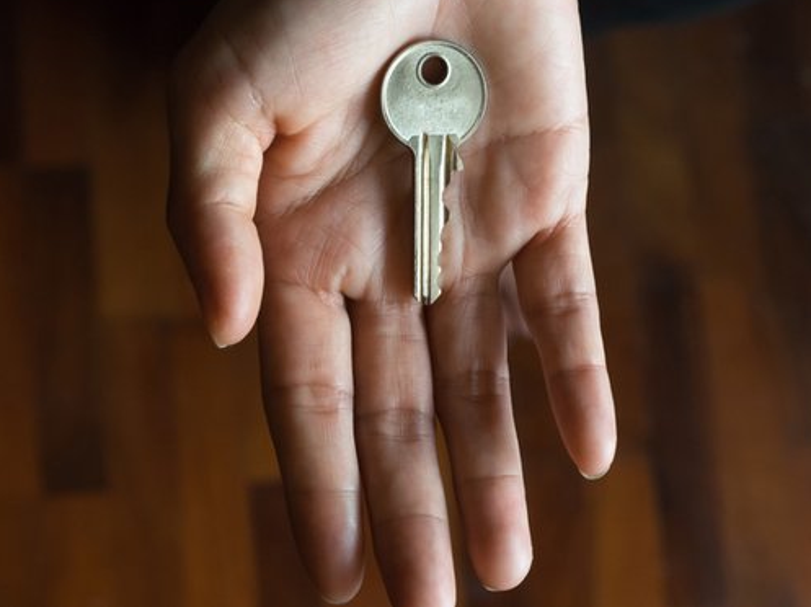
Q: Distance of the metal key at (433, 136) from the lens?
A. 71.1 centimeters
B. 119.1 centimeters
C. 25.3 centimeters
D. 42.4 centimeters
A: D
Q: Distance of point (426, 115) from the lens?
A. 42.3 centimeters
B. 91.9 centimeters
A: A
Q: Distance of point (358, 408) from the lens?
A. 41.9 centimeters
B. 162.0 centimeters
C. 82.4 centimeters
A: A
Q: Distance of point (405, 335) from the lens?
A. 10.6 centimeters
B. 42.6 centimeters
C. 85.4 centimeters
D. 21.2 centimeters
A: B
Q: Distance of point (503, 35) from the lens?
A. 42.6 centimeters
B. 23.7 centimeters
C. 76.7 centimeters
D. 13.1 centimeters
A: A
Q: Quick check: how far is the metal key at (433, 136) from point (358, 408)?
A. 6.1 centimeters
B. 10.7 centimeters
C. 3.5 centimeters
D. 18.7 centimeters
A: A
